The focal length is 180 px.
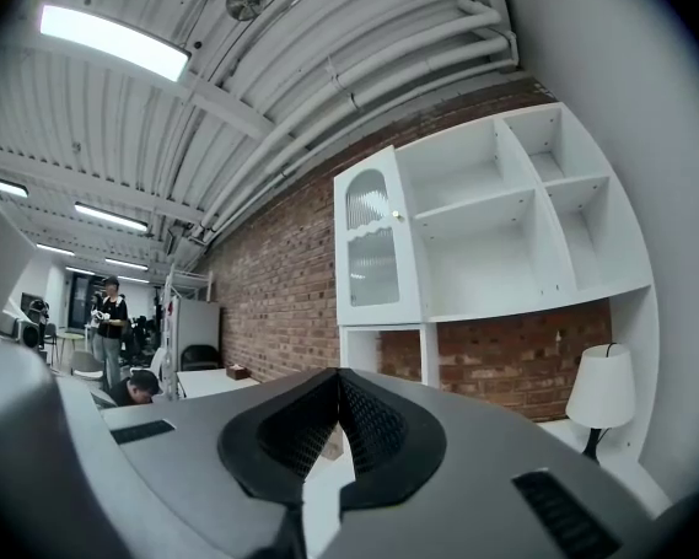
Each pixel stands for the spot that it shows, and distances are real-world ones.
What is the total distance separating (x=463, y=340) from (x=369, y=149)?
4.254 feet

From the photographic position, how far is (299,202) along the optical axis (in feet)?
4.87

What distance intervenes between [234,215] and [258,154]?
3.318 ft

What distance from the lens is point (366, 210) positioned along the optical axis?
657mm

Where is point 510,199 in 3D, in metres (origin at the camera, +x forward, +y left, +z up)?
(0.428, -0.482, 0.235)

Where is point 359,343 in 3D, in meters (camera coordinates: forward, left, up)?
(0.707, -0.039, -0.251)

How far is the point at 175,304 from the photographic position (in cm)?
160.6

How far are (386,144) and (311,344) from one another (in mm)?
1413

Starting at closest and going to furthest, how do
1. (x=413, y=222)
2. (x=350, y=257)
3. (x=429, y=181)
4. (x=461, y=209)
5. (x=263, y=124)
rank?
(x=461, y=209), (x=413, y=222), (x=350, y=257), (x=429, y=181), (x=263, y=124)

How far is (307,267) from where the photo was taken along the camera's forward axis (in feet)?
4.20

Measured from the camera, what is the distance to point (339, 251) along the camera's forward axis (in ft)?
2.31

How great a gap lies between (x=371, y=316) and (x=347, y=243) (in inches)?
11.18

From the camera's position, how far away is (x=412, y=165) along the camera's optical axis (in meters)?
0.70

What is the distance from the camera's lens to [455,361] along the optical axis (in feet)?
2.22

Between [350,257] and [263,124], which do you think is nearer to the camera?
[350,257]

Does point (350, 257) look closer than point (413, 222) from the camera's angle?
No

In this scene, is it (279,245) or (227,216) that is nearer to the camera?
(279,245)

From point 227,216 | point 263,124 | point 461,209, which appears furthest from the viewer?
point 227,216

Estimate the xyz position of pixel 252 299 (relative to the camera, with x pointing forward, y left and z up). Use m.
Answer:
(1.664, 0.935, -0.193)

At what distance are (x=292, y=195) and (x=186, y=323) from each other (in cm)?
182.2

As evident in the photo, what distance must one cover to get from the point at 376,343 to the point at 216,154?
7.586 feet

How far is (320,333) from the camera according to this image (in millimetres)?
1118

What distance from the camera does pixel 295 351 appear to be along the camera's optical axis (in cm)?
121.9
